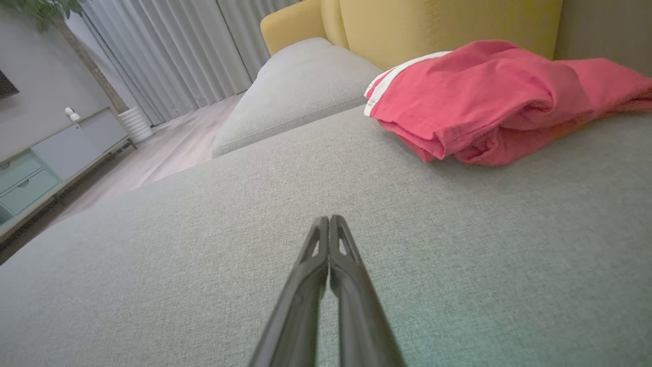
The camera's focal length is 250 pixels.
> Estimate how far the surface at (54, 42) lies from the surface at (580, 207) in the physical scene. Tell me briefly.
Looks like 4155 mm.
> How far does the camera sit from the surface at (88, 186)? Tell me briefly.
Estimated at 2277 mm.
> How far away does the surface at (447, 161) sit from the point where this was shot? Tell me briefly.
The depth is 232 mm.
> Do you think the surface at (54, 42) or the surface at (111, 62) is closer to the camera? Tell me briefly.
The surface at (54, 42), it seems.
> How far does the surface at (200, 302) sit from the surface at (111, 62)? Tell me briefly.
Just about 4363 mm.
